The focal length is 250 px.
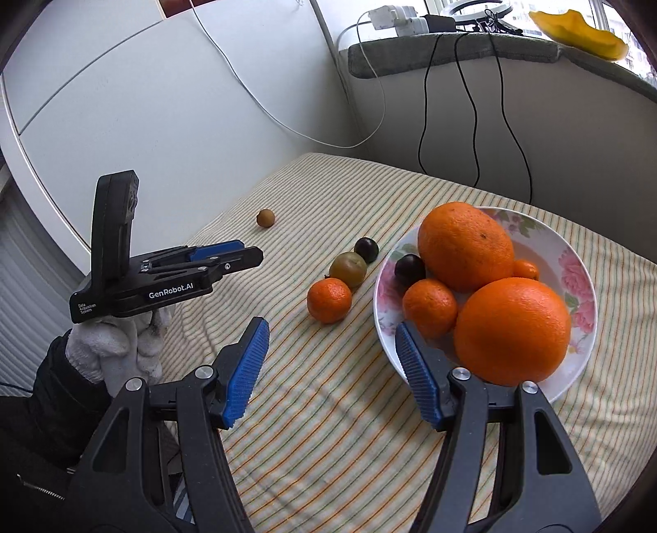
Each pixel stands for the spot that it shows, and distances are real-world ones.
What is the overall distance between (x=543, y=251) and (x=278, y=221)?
320 mm

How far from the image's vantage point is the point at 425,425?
0.421ft

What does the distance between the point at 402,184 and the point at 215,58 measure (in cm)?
38.7

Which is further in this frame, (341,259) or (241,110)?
(241,110)

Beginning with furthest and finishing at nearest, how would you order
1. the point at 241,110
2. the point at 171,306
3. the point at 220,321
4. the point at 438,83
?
the point at 241,110 → the point at 438,83 → the point at 220,321 → the point at 171,306

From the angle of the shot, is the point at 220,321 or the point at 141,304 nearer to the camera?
the point at 141,304

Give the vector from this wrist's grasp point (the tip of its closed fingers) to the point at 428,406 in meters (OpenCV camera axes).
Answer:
(0.031, 0.011, -0.062)

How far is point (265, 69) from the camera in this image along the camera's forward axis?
0.370 m

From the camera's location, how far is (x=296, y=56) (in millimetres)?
391

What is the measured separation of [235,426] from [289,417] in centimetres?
5.0

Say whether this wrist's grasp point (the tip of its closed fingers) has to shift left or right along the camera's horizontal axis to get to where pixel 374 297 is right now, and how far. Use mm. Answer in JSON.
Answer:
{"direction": "right", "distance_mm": 30}

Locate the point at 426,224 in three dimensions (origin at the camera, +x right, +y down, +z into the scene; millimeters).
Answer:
(66, -24, 163)

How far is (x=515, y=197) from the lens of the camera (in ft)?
1.222

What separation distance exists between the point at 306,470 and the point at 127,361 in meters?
0.172

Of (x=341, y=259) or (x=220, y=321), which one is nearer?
(x=341, y=259)

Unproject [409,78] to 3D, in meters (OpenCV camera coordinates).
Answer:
(0.145, -0.328, 0.356)

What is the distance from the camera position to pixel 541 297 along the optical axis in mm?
96

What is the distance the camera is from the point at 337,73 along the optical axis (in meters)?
0.467

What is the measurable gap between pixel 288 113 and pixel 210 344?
1.443 feet

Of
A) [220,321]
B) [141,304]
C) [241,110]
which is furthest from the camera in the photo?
[241,110]

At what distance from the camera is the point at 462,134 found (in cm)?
35.7

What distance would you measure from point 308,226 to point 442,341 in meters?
0.215

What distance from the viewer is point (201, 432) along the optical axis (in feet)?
0.155

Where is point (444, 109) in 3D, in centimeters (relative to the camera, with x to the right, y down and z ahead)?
(19.9, -25.9, 34.9)

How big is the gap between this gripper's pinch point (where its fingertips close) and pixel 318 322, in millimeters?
87

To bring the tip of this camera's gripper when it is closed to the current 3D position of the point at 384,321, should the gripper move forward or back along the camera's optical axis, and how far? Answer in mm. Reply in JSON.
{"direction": "forward", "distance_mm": 34}

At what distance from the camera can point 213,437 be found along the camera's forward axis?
0.048 metres
